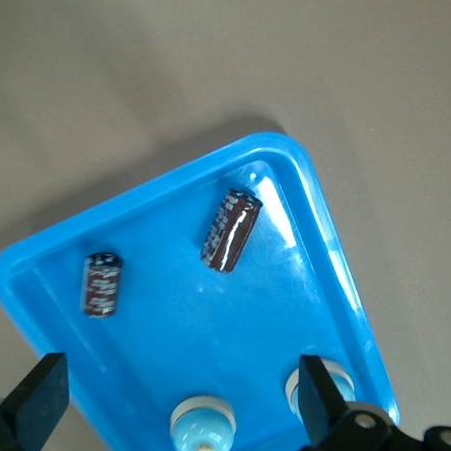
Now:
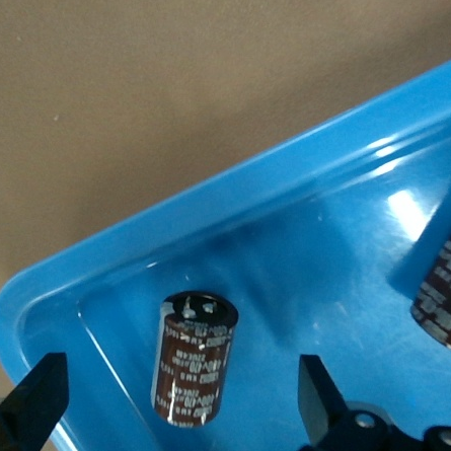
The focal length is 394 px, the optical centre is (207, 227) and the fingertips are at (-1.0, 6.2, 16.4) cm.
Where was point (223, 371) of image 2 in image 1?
[118, 289]
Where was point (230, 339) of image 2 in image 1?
[120, 272]
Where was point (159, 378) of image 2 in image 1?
[86, 295]
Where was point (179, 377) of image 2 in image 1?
[96, 292]
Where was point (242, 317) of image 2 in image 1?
[126, 264]
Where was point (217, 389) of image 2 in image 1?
[115, 297]
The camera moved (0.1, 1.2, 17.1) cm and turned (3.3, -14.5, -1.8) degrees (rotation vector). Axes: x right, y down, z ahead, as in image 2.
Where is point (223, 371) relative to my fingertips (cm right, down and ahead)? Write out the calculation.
Same point in image 1: (118, 289)
Lens distortion: small
Corrected for the turn = (118, 289) rotated by (-3.3, 14.5, 1.8) degrees = (217, 310)
Disparity in y = 310 - 371 = -61 px
Pixels from centre = 310 - 227 = 83 px
Depth = (focal length · move down - pixels from centre · move ahead) / disparity = (394 · 1.2 - 83 · 17.1) / (-61) = (472.8 - 1419.3) / (-61) = -946.5 / (-61) = 15.5 cm
Right of the camera = (x - centre x) · depth / focal length = (223 - 207) · 15.5 / 394 = 0.6 cm
Down from the camera = (y - centre y) · depth / focal length = (371 - 227) · 15.5 / 394 = 5.7 cm
From the fingertips = (right, down, depth) - fingertips = (0.6, 5.7, 15.5) - (-1.0, 6.2, 16.4) = (1.6, -0.5, -0.9) cm
Is that point where the fingertips would close? yes
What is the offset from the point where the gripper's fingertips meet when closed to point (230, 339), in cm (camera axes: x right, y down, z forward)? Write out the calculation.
Same point in image 1: (120, 272)
Lens distortion: small
Corrected for the turn = (120, 272) rotated by (-3.3, 14.5, 1.8) degrees = (219, 293)
Disparity in y = 293 - 339 = -46 px
Pixels from centre = 293 - 227 = 66 px
Depth = (focal length · move down - pixels from centre · move ahead) / disparity = (394 · 1.2 - 66 · 17.1) / (-46) = (472.8 - 1128.6) / (-46) = -655.8 / (-46) = 14.3 cm
Right of the camera = (x - centre x) · depth / focal length = (230 - 207) · 14.3 / 394 = 0.8 cm
Down from the camera = (y - centre y) · depth / focal length = (339 - 227) · 14.3 / 394 = 4.1 cm
From the fingertips = (right, down, depth) - fingertips = (0.8, 4.1, 14.3) - (-1.0, 6.2, 16.4) = (1.8, -2.1, -2.1) cm
Is that point where the fingertips would close? no
